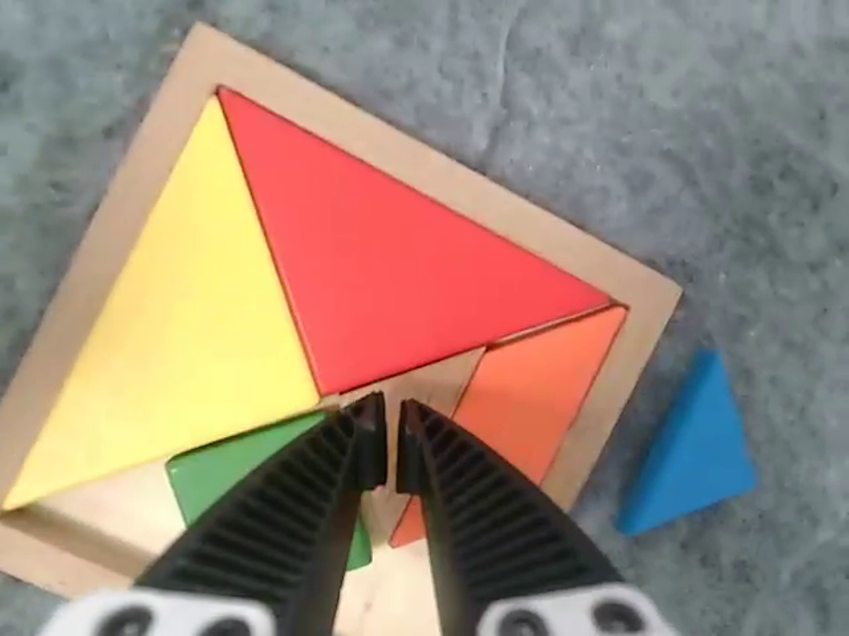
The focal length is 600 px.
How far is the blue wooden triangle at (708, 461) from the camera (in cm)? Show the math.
Physical size ≈ 2.5 cm
Edge pixels: (656, 435), (754, 484)
Apparent size = √((754 − 656)² + (484 − 435)²) = 110 px
Depth = focal length × physical size ÷ apparent size = 600 × 2.5 ÷ 110 = 13.6 cm
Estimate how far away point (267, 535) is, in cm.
8.5
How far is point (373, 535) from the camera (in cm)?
13.5
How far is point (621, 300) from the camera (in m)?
0.136
